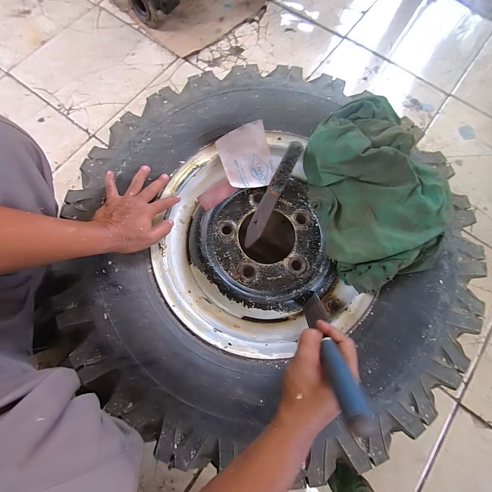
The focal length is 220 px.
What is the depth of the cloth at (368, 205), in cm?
40.6
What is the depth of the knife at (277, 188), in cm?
43.3
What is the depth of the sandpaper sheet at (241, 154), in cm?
45.0
